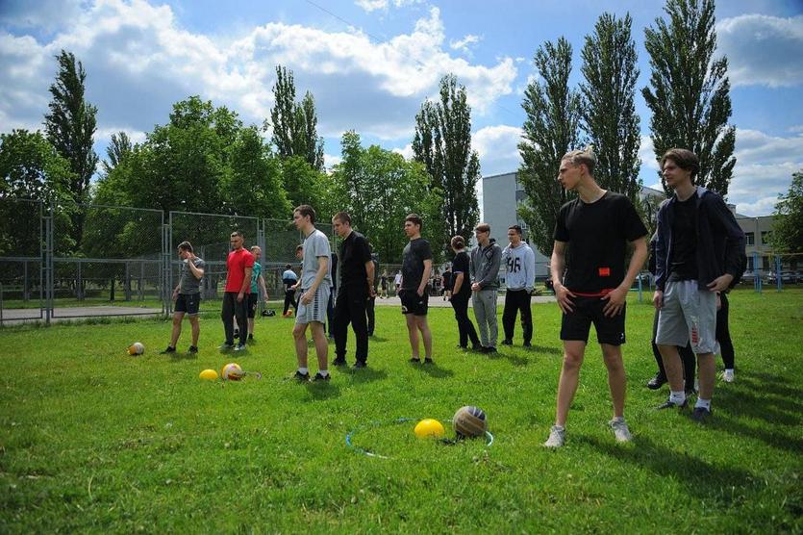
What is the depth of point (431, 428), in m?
4.223
